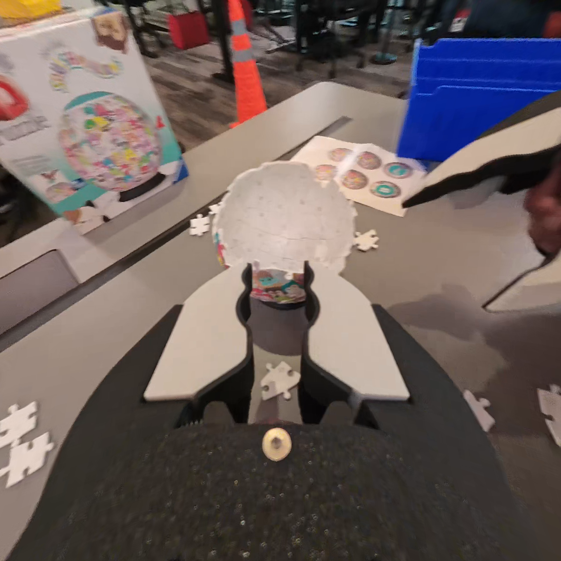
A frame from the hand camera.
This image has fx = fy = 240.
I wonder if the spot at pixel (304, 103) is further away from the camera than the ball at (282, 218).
yep
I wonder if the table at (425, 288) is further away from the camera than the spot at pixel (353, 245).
nope
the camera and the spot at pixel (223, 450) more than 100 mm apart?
nope
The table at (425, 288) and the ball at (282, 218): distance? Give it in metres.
0.176 m
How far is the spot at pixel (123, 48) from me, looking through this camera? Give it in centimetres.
26.7 cm
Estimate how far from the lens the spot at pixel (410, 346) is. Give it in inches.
3.0 in
